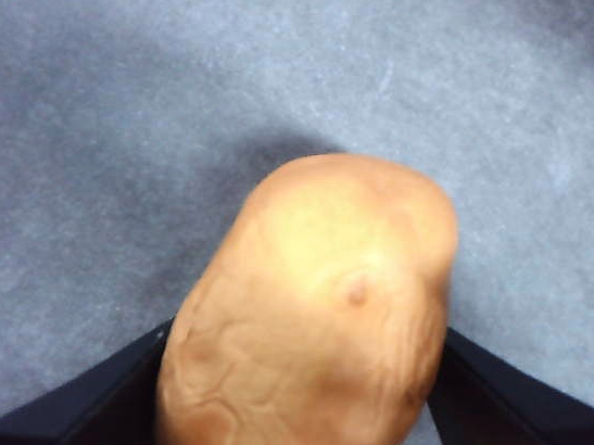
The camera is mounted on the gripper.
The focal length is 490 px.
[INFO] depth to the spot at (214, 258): 10.6cm.
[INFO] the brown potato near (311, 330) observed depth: 8.8cm.
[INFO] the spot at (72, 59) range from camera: 16.1cm.
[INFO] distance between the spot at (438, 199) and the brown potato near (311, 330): 4.4cm.
